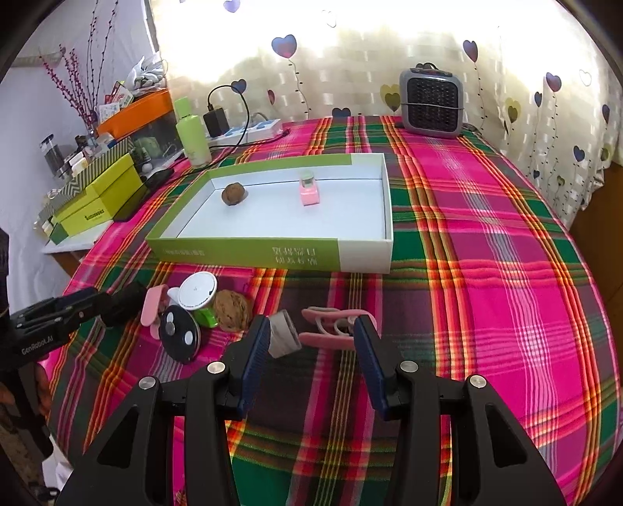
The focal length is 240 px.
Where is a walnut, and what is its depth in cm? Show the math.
Position in the image: (233, 310)
Edges: (228, 332), (236, 291)
Size in pixels = sqrt((236 - 228)^2 + (332 - 291)^2) = 42 px
Physical size ≈ 2.8 cm
Depth = focal length * physical size / size in pixels = 240 * 2.8 / 42 = 16.0 cm
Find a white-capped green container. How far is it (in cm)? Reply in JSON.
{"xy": [199, 292], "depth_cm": 15.7}
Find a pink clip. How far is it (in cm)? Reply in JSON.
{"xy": [331, 327], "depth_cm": 14.6}
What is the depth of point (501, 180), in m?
0.24
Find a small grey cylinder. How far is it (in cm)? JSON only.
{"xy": [284, 335], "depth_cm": 13.4}
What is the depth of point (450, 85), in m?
0.27
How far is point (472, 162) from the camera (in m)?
0.28
